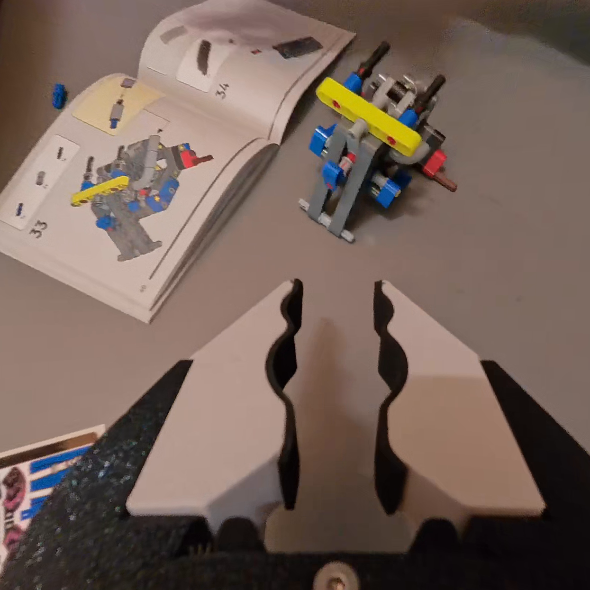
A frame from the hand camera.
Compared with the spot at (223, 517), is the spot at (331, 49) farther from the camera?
Yes.

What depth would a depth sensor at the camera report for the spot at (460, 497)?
59 mm.

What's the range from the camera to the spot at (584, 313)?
198 mm.

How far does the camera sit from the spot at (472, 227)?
226 mm.

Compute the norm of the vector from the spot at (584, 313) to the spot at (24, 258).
302 mm.

